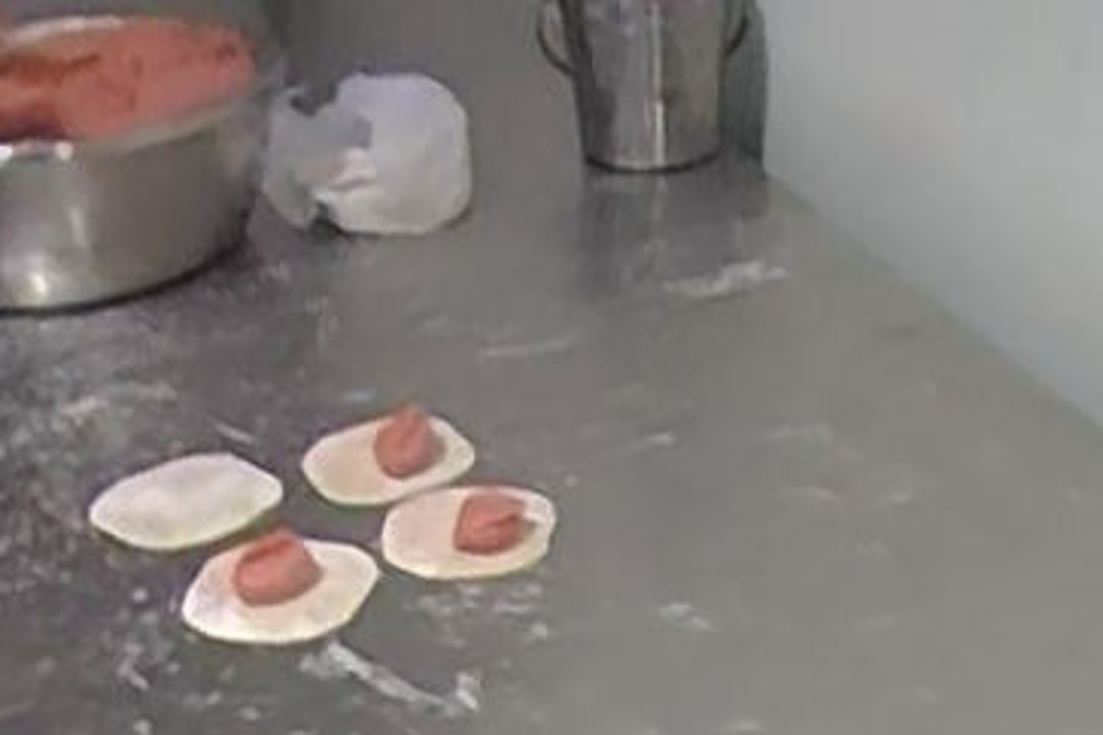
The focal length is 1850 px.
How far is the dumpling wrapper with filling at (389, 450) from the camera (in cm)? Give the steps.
Endpoints: (310, 485), (462, 432)
Real size ≈ 8.5 cm
Size in pixels = √((462 - 310)² + (485 - 432)²) = 161 px
Depth = focal length × real size / size in pixels = 1850 × 8.5 / 161 = 97.7 cm
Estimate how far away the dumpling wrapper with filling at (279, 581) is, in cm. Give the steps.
Endpoints: (190, 582), (372, 591)
Real size ≈ 8.5 cm
Size in pixels = √((372 - 190)² + (591 - 582)²) = 182 px
Depth = focal length × real size / size in pixels = 1850 × 8.5 / 182 = 86.4 cm
